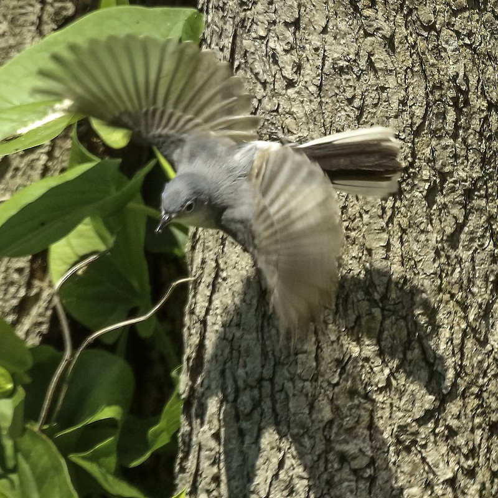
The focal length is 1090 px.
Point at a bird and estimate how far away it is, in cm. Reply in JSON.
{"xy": [230, 160], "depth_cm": 40.9}
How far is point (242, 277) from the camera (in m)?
0.409
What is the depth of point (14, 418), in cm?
43.3
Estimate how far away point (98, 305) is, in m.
0.477
